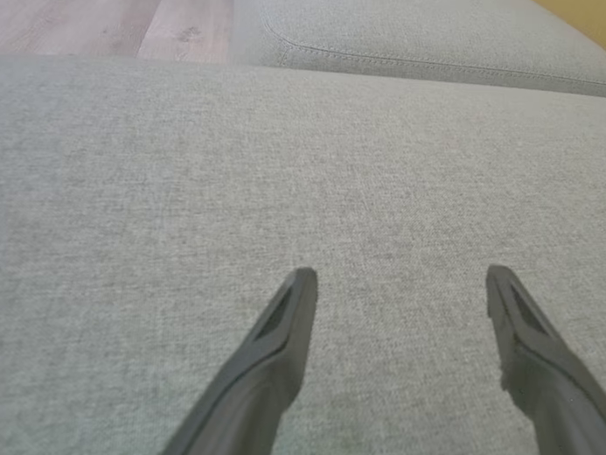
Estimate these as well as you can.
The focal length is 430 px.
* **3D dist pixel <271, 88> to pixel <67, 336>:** 18.6 cm
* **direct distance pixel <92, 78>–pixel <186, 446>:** 24.5 cm
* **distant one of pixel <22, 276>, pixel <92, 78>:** pixel <92, 78>
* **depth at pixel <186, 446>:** 6.4 cm
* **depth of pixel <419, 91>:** 29.4 cm
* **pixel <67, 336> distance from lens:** 12.7 cm
